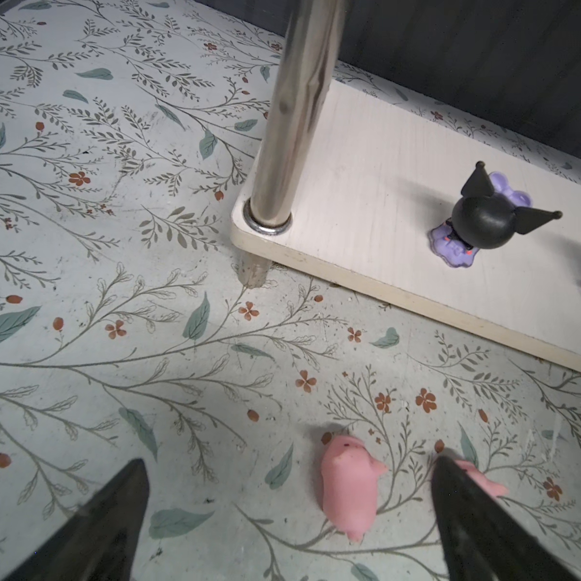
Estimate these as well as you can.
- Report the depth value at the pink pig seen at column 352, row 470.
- 18.0 centimeters.
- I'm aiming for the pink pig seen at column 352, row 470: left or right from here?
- Right.
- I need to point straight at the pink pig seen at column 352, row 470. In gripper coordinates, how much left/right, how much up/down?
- Right 3.6 centimeters, down 7.6 centimeters.
